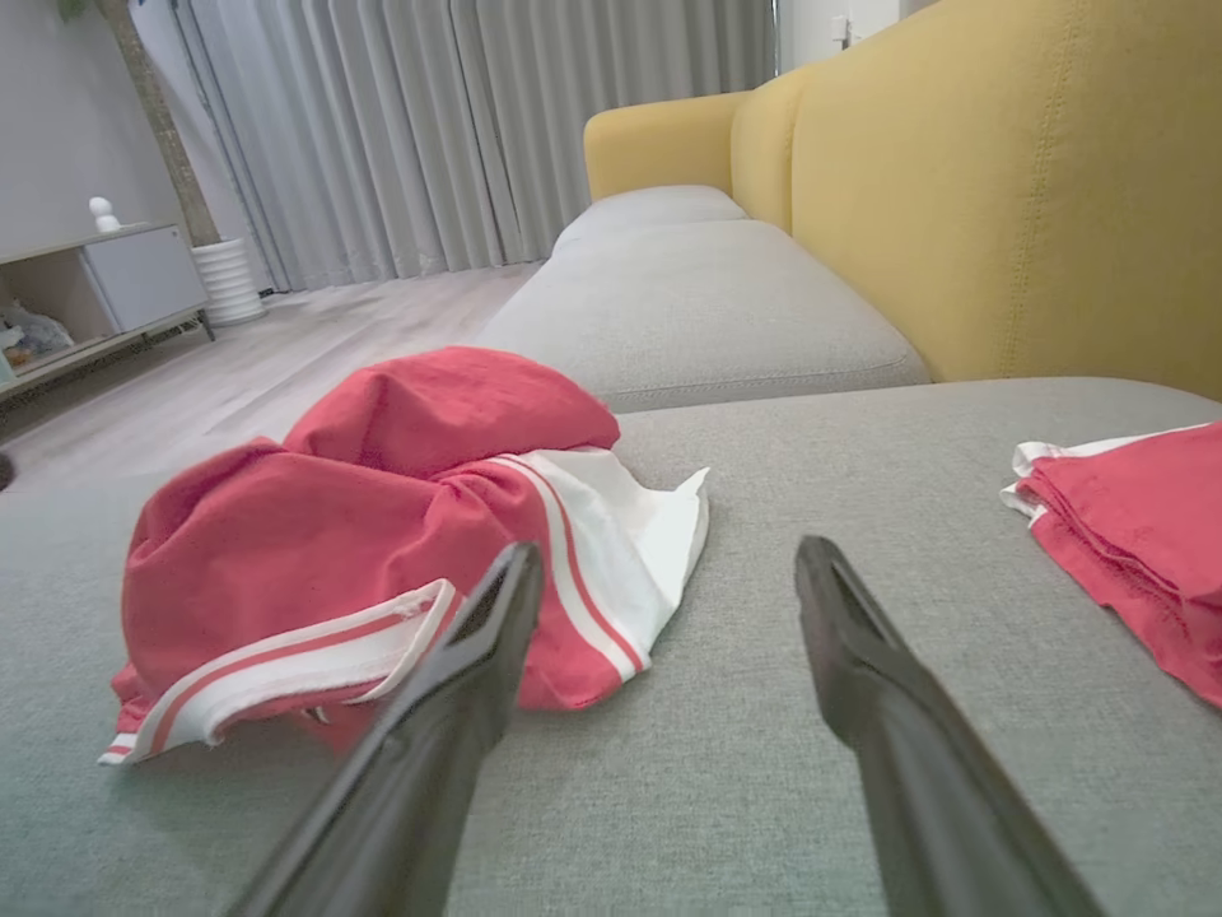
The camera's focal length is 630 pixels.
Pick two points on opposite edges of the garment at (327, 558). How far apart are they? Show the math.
True span ≈ 22.0 cm
Opposite edges: (124, 593), (702, 496)
Apparent span = √((702 − 124)² + (593 − 496)²) = 586 px
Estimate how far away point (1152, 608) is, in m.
0.227
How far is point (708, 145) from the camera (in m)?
2.516
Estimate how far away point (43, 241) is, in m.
2.291
